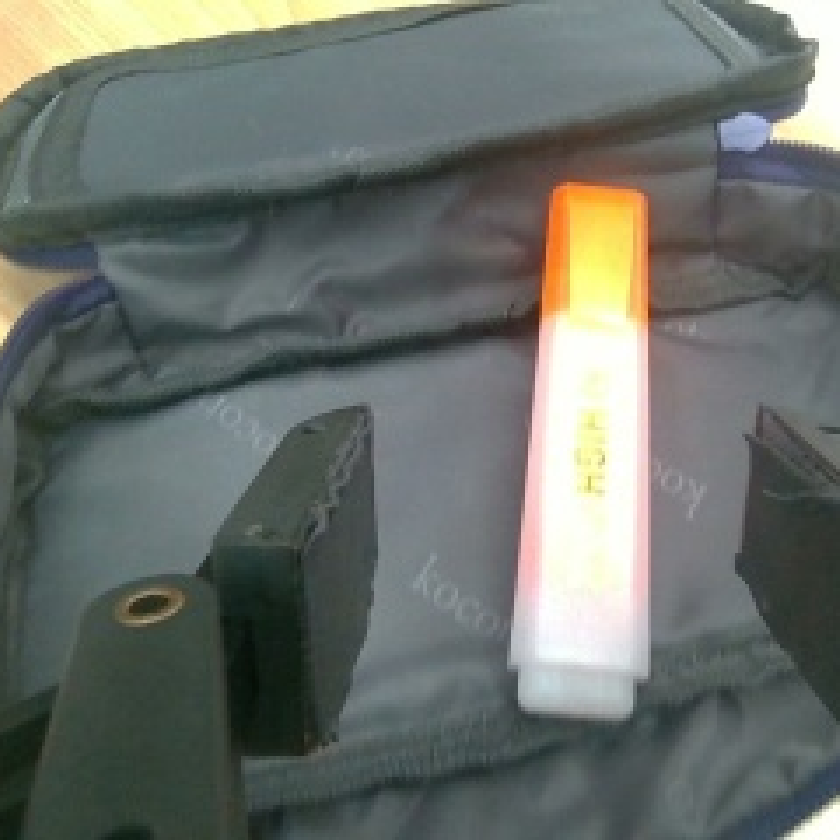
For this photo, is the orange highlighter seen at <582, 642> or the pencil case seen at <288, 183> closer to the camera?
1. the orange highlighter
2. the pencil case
1.
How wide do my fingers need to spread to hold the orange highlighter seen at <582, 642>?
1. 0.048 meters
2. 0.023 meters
2.
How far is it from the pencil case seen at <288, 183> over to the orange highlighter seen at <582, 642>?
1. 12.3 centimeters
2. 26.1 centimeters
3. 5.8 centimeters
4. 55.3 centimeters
1.
